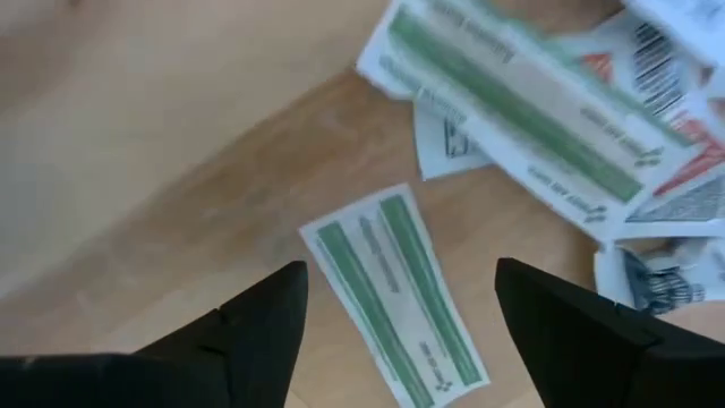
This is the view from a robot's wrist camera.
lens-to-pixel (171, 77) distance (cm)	8.4
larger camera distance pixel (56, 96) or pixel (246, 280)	pixel (246, 280)
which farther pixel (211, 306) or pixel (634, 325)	pixel (211, 306)
